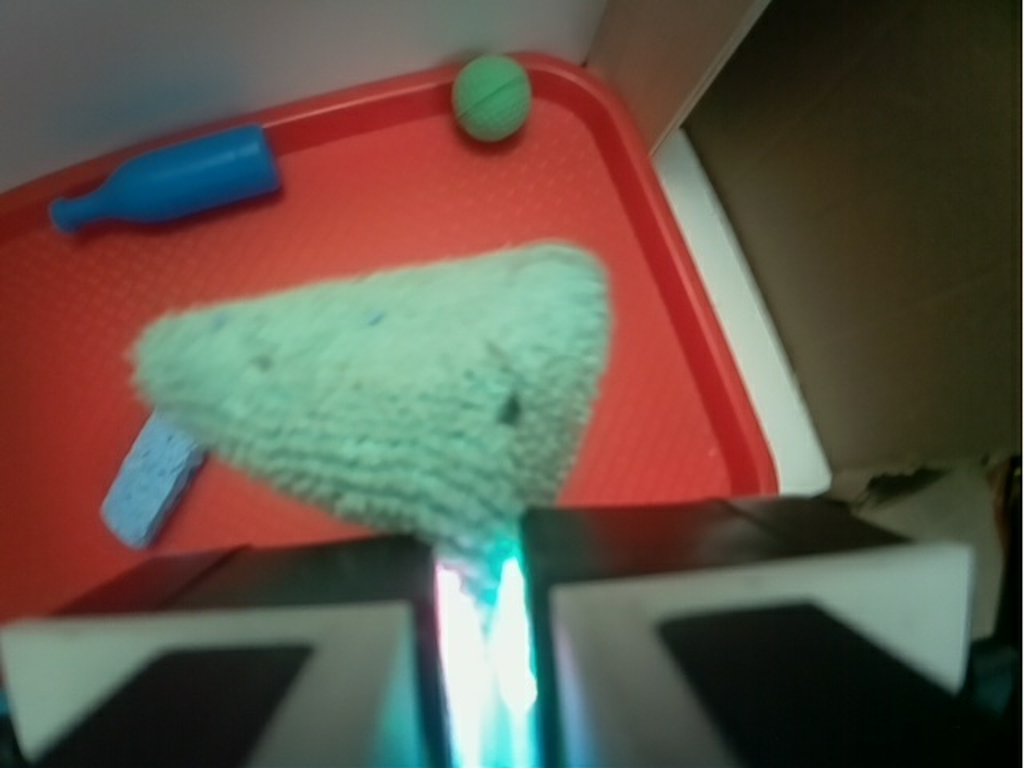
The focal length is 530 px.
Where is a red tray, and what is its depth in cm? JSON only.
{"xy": [706, 368], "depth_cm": 29.3}
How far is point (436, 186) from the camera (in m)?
0.297
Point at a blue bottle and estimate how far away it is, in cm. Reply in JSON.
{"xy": [167, 178], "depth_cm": 25.3}
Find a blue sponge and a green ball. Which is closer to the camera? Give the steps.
Blue sponge: at (151, 482), depth ≈ 23.7 cm
Green ball: at (490, 96), depth ≈ 27.9 cm
Comparison: 23.7 < 27.9
Closer: blue sponge
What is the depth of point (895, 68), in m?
0.195
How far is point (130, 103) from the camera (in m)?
0.244
